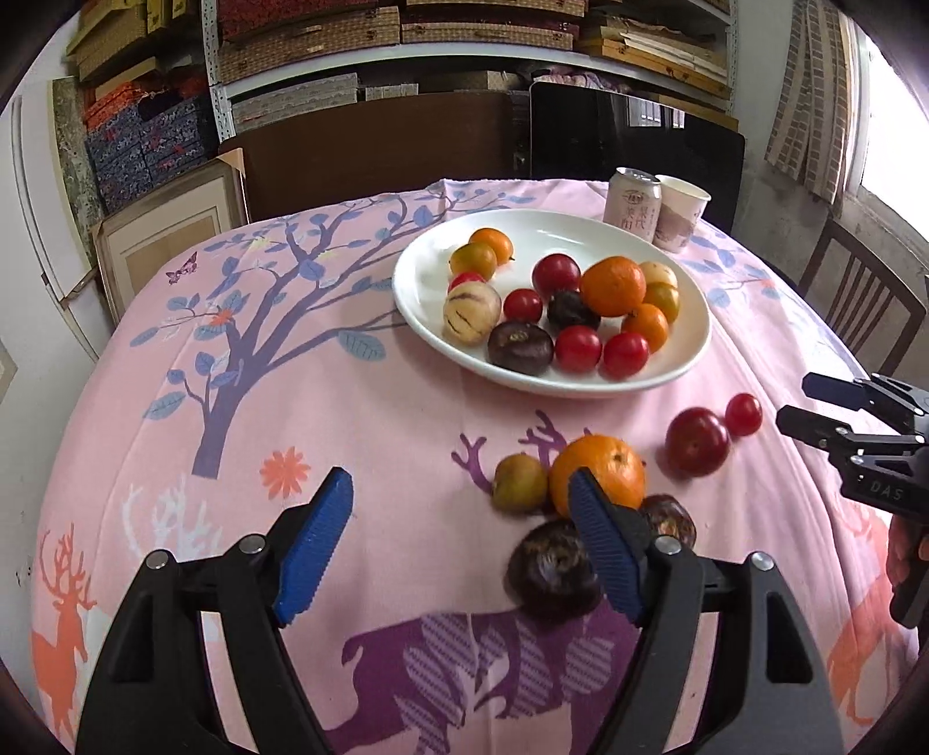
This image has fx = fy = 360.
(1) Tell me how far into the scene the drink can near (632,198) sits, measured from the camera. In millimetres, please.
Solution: 315mm
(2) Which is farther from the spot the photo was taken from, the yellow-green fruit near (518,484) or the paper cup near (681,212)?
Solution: the paper cup
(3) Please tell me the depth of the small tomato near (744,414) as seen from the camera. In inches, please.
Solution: 7.2in
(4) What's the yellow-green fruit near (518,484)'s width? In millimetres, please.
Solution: 26mm
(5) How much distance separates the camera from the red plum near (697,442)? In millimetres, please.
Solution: 160mm
